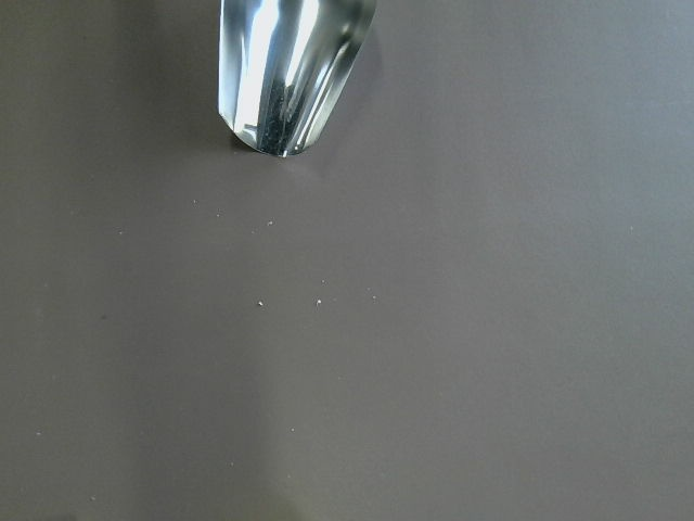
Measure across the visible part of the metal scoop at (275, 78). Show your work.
Physical size ≈ 8.2 cm
Endpoints: (219, 78), (346, 78)
Size in the image = 346 - 219 = 127 px
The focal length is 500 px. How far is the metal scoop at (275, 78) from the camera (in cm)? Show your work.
Depth = focal length · physical size / size in the image = 500 · 8.2 / 127 = 32.3 cm
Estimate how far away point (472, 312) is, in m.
0.34
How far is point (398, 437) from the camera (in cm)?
34.0
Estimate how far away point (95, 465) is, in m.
0.34
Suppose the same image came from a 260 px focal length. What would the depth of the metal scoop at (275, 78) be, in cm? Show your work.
Depth = focal length · physical size / size in the image = 260 · 8.2 / 127 = 16.8 cm
